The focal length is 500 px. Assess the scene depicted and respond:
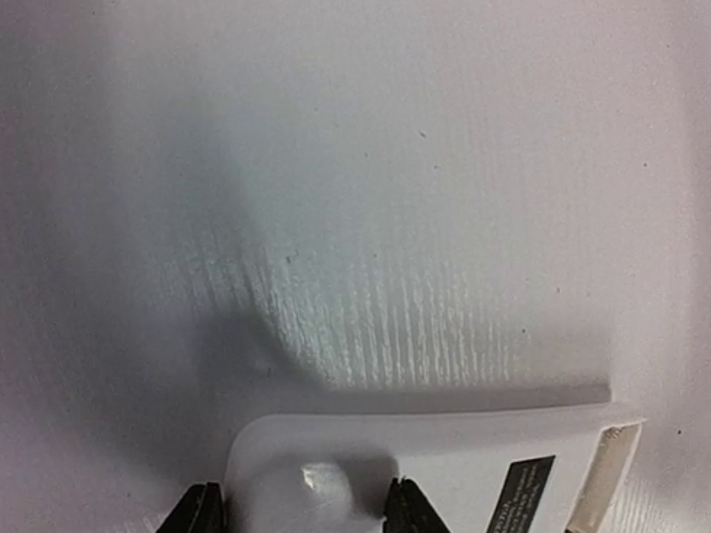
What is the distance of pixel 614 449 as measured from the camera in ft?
0.46

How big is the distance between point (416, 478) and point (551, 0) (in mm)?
125

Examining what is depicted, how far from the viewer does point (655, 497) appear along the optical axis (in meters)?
0.20

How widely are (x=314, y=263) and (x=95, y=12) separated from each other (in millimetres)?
65

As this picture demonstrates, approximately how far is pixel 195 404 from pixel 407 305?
0.166 ft

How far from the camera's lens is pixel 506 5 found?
0.360ft

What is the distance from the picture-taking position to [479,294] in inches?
4.70

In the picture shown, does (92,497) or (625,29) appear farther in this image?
(625,29)

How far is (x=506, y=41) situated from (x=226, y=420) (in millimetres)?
110

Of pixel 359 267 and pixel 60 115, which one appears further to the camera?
pixel 359 267

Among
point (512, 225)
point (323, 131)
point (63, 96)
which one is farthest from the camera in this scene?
point (512, 225)

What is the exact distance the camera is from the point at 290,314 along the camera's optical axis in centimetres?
9.9

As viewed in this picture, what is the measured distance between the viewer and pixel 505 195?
4.63 inches

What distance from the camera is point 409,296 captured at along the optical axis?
0.11 m

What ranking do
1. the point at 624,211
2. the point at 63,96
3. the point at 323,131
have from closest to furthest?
the point at 63,96 < the point at 323,131 < the point at 624,211

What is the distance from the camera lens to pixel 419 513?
0.08 meters

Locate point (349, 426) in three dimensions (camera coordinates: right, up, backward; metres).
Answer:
(-0.001, -0.034, -0.102)

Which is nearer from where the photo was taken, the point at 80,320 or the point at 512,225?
the point at 80,320

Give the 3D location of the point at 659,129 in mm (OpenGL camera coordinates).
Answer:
(105, 45, -145)

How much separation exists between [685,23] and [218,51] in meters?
0.17

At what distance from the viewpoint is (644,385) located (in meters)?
0.17

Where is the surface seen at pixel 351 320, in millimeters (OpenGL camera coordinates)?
(-1, -11, -105)

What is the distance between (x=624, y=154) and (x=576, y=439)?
0.09 metres
